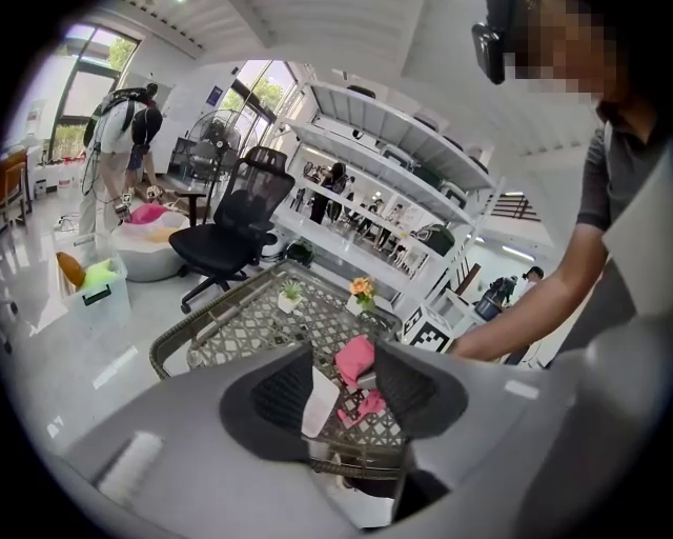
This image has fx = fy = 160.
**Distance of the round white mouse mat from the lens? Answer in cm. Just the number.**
No round white mouse mat in view

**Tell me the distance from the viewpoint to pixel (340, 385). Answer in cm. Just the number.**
32.0

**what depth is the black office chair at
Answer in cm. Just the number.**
104.8

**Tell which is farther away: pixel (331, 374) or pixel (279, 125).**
pixel (279, 125)

